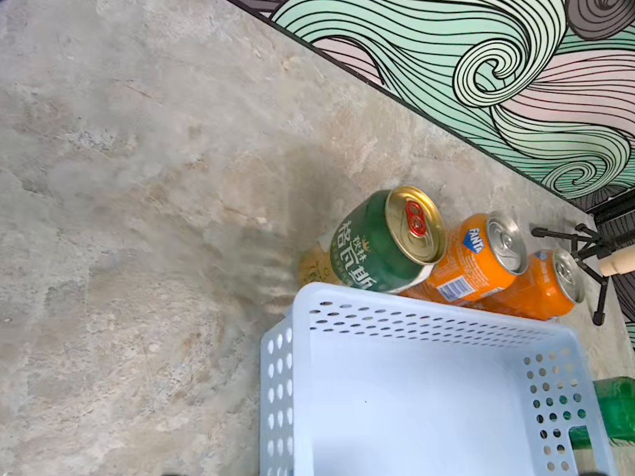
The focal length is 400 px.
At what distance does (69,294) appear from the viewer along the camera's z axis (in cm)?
25.3

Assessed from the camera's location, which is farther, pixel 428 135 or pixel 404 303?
pixel 428 135

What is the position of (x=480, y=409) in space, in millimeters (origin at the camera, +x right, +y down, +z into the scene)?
(169, 167, 377)

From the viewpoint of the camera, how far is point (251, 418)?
0.27m

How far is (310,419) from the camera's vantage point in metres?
0.20

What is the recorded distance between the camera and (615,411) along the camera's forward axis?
0.35 m

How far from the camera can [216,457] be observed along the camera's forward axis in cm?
25.3

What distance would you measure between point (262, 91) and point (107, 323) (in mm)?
236

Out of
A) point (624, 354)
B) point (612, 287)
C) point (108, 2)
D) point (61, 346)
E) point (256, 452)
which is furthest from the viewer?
point (612, 287)

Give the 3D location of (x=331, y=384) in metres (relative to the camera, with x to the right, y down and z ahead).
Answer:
(0.013, 0.108, 0.306)

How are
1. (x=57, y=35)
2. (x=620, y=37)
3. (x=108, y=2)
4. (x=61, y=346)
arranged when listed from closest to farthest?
(x=61, y=346) → (x=57, y=35) → (x=108, y=2) → (x=620, y=37)

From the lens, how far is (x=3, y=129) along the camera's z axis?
0.27 m

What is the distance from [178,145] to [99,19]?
102mm

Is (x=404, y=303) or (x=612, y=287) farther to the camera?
(x=612, y=287)

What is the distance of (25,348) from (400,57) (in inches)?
18.20

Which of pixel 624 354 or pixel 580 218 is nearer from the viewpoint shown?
pixel 624 354

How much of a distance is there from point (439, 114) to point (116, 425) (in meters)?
0.53

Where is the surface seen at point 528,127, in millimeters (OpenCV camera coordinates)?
(345, -167, 608)

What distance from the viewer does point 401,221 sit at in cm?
25.4

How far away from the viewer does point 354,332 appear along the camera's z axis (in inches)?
12.31

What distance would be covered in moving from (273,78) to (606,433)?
1.544 feet

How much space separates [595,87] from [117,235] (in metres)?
0.63

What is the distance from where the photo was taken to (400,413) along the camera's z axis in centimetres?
32.7
